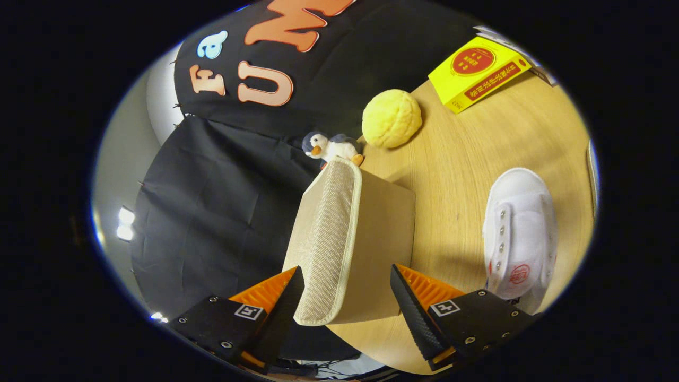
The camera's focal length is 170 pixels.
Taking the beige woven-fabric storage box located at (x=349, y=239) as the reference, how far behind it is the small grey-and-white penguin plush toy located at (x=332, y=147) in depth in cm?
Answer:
37.5 centimetres
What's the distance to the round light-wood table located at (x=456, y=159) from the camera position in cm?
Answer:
25.8 centimetres
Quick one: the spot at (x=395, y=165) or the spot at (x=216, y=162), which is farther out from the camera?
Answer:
The spot at (x=216, y=162)
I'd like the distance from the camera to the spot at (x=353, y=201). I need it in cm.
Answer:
23.1 centimetres
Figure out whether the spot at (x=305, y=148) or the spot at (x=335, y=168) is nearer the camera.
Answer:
The spot at (x=335, y=168)
